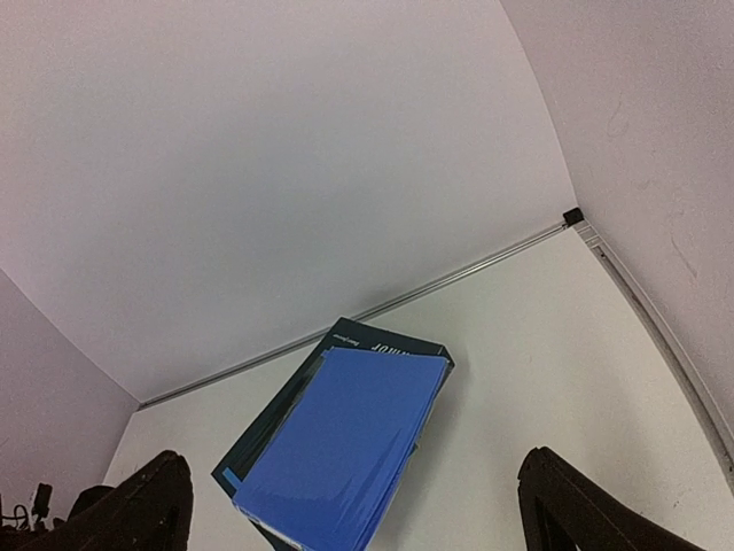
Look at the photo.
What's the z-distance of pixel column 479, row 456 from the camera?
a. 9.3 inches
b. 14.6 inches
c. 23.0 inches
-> b
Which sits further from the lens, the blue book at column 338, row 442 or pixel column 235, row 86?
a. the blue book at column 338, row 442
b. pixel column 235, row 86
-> b
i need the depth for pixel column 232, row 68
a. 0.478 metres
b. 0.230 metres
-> a
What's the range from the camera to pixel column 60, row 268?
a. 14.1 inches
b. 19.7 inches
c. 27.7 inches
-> c
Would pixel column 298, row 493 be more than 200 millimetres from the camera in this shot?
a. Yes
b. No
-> a
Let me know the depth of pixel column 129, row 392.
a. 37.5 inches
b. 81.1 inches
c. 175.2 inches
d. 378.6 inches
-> a
